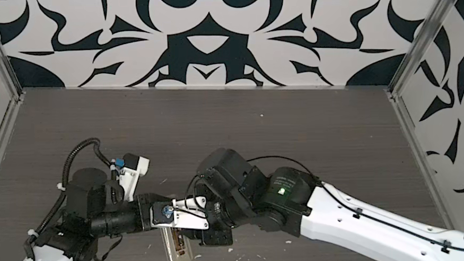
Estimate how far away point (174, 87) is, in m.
1.246
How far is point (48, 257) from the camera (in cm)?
57.3
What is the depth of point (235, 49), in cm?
116.6
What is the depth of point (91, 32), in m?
1.117
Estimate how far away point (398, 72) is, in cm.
122.5
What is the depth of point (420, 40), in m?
1.119
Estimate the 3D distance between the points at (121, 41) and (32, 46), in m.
0.257
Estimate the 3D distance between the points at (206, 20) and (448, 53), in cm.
63.5
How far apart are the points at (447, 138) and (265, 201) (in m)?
0.759
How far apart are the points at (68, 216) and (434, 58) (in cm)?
102.8
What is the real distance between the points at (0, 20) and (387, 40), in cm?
107.4
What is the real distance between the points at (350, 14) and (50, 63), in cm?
86.8
